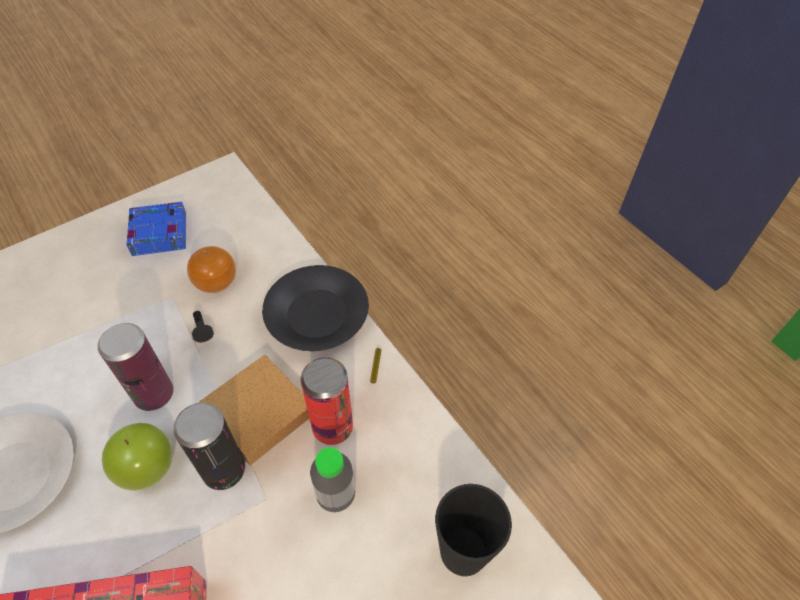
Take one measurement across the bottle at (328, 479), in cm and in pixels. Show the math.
Actual size ≈ 4.5 cm
Edge pixels: (312, 482), (352, 476)
Size in the image = √((352 − 312)² + (482 − 476)²) = 40 px
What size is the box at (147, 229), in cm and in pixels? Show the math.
Actual size ≈ 8.7 cm
Edge pixels: (127, 232), (185, 225)
Size in the image = √((185 − 127)² + (232 − 225)²) = 58 px
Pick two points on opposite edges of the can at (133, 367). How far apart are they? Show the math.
Actual size ≈ 5.1 cm
Edge pixels: (117, 379), (155, 354)
Size in the image = √((155 − 117)² + (379 − 354)²) = 45 px
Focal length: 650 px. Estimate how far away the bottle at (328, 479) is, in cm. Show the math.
Distance = focal length × actual size / size in the image = 650 × 4.5 / 40 = 73.1 cm
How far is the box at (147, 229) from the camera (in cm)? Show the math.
Distance = focal length × actual size / size in the image = 650 × 8.7 / 58 = 97.5 cm
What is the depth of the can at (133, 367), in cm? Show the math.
Distance = focal length × actual size / size in the image = 650 × 5.1 / 45 = 73.7 cm
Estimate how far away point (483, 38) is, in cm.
250.1
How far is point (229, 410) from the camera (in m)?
0.815
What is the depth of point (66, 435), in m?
0.800
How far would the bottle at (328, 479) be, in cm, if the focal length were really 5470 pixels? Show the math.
Distance = focal length × actual size / size in the image = 5470 × 4.5 / 40 = 615.4 cm
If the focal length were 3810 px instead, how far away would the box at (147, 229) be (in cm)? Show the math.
Distance = focal length × actual size / size in the image = 3810 × 8.7 / 58 = 571.5 cm
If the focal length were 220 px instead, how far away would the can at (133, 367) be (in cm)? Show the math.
Distance = focal length × actual size / size in the image = 220 × 5.1 / 45 = 24.9 cm
